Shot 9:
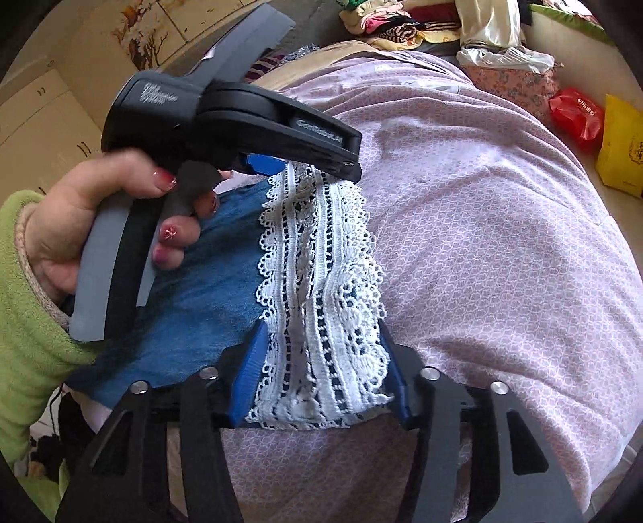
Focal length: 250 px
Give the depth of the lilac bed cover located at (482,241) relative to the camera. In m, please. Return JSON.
{"value_m": 0.110}
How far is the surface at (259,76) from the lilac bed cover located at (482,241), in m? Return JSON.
{"value_m": 1.725}
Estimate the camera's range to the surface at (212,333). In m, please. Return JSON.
{"value_m": 0.144}
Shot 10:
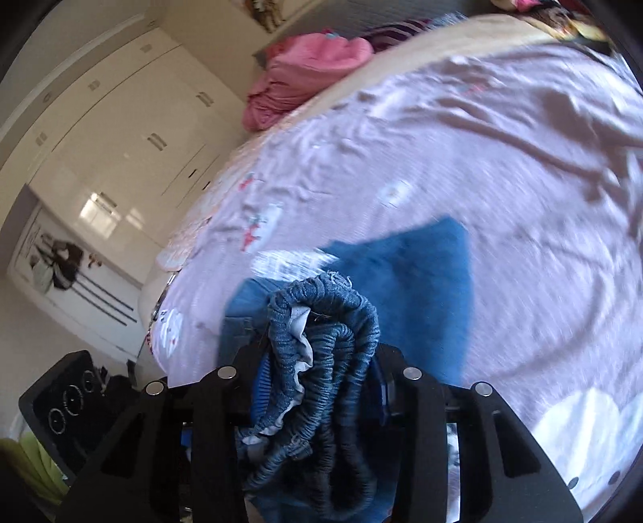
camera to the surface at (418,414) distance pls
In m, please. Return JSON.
{"value_m": 0.057}
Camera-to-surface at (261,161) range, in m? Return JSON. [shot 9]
{"value_m": 0.194}
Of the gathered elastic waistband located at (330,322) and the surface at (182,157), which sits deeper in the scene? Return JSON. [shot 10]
{"value": "surface at (182,157)"}
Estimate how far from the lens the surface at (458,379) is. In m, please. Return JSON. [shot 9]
{"value_m": 0.083}
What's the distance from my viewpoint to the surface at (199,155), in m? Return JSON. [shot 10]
{"value_m": 2.209}
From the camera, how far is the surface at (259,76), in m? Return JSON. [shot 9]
{"value_m": 1.233}
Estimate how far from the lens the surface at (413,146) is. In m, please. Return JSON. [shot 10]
{"value_m": 0.242}
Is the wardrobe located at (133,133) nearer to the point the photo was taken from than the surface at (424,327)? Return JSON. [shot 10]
{"value": false}
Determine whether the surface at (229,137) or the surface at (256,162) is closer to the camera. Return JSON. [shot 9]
{"value": "surface at (229,137)"}
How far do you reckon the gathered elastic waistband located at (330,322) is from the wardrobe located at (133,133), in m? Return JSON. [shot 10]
{"value_m": 2.723}
